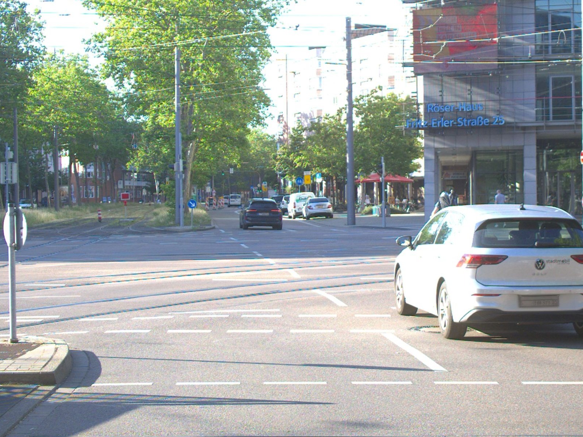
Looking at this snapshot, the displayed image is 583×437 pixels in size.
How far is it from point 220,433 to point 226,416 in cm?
59

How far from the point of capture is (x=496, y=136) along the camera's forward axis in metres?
63.5

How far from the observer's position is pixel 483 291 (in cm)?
1260

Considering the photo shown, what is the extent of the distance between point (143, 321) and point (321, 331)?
2.56 meters

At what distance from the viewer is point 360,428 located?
840 centimetres

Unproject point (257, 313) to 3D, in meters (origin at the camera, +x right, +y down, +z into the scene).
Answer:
(-0.45, 1.25, 16.62)

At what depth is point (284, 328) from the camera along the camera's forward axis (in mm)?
14714

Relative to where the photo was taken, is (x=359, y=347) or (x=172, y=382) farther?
(x=359, y=347)

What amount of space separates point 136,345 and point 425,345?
9.89 feet

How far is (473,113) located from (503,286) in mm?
52081

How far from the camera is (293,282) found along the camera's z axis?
22.9 metres

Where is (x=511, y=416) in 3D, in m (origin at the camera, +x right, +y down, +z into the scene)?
(1.55, 1.39, 8.81)

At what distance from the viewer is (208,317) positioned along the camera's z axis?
16.1 m

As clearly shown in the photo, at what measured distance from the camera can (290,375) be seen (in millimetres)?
10789

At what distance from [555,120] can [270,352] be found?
51.0 meters

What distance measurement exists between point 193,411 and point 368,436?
4.65 feet

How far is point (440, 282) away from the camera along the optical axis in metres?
14.1

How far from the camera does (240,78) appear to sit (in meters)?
76.7

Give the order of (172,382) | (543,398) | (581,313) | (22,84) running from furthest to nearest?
(22,84), (581,313), (172,382), (543,398)

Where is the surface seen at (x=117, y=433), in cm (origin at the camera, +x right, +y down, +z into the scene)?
(-115, 141, 823)

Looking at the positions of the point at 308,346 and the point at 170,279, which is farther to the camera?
the point at 170,279

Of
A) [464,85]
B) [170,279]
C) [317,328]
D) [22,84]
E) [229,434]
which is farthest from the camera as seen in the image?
[22,84]

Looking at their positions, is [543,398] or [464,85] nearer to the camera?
[543,398]
